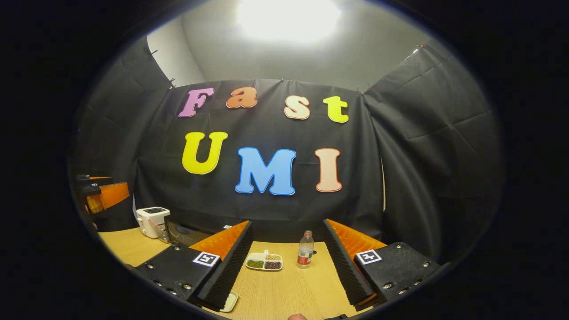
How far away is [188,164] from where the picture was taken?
0.76 m

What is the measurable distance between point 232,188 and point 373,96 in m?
1.31

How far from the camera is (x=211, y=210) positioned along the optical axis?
27.58 inches

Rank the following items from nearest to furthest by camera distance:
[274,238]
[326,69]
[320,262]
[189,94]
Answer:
[320,262] → [274,238] → [189,94] → [326,69]

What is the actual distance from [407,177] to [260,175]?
0.86 metres

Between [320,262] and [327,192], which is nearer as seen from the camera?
[320,262]

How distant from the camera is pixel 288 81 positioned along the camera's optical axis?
1.06 m

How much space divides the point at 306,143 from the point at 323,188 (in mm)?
327

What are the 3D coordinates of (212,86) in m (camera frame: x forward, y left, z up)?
(0.974, 0.653, 0.783)

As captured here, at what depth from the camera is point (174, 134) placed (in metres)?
0.80

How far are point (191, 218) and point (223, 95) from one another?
102.7cm

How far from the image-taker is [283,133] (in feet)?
2.88

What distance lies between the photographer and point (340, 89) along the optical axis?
107.4 centimetres

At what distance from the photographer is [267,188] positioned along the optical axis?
0.78 metres

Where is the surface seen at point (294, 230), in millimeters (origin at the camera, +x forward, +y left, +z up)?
(722, -48, -431)

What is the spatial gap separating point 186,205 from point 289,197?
2.065 ft

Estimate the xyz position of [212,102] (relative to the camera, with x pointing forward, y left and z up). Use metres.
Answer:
(0.918, 0.570, 0.541)

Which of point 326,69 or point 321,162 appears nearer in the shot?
point 321,162

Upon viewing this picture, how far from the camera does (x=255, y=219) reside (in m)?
0.72

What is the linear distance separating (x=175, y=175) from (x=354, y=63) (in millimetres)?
2664

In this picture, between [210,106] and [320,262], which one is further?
[210,106]

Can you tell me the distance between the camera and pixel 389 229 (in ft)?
2.06

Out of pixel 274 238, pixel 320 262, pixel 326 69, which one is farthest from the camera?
pixel 326 69
